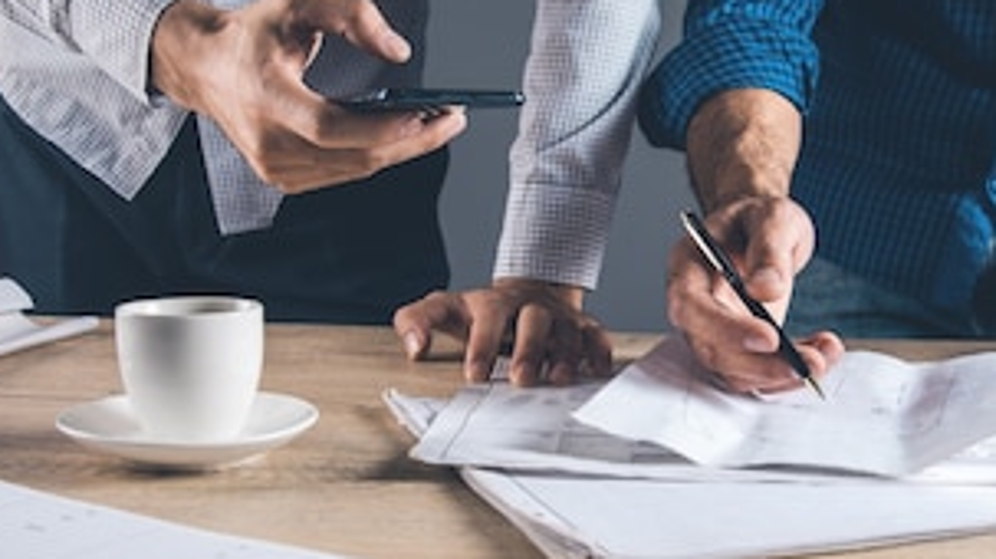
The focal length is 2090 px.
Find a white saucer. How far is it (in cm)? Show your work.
Position in the image: (156, 452)
Edges: (64, 432), (310, 425)
Apparent size = sqrt((310 - 64)^2 + (432 - 425)^2) = 246 px
Physical size ≈ 12.7 cm
Distance from the camera = focal length * physical size / apparent size = 2090 * 12.7 / 246 = 107.9 cm
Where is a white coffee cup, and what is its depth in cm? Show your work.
Position in the image: (192, 366)
Edges: (172, 297), (212, 442)
Apparent size = sqrt((212 - 172)^2 + (442 - 297)^2) = 150 px
Physical size ≈ 7.5 cm
Distance from the camera = focal length * physical size / apparent size = 2090 * 7.5 / 150 = 104.5 cm
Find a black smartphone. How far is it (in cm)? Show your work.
Position in the image: (425, 100)
Edges: (343, 100), (521, 97)
Apparent size = sqrt((521 - 343)^2 + (100 - 97)^2) = 178 px
Physical size ≈ 9.9 cm
Distance from the camera = focal length * physical size / apparent size = 2090 * 9.9 / 178 = 116.2 cm
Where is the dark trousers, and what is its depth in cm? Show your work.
Position in the image: (189, 241)
Edges: (1, 208), (448, 264)
Apparent size = sqrt((448 - 1)^2 + (264 - 208)^2) = 450 px
Physical size ≈ 36.9 cm
Distance from the camera = focal length * physical size / apparent size = 2090 * 36.9 / 450 = 171.4 cm
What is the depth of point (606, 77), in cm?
160.2
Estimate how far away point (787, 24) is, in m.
1.644
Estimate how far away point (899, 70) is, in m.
1.733
